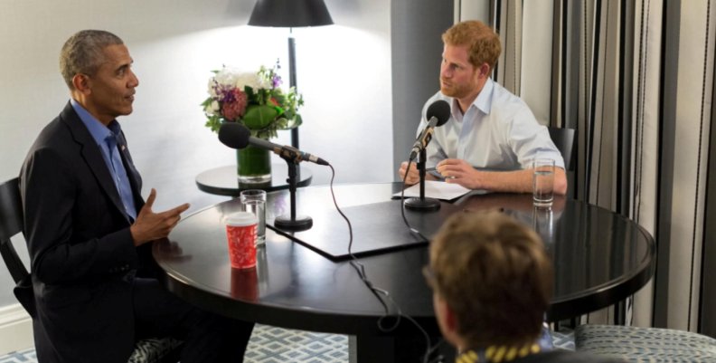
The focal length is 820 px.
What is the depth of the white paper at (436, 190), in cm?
259.0
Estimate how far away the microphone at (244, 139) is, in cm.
213.5
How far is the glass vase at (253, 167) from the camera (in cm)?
321.9
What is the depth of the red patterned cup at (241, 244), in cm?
187.0
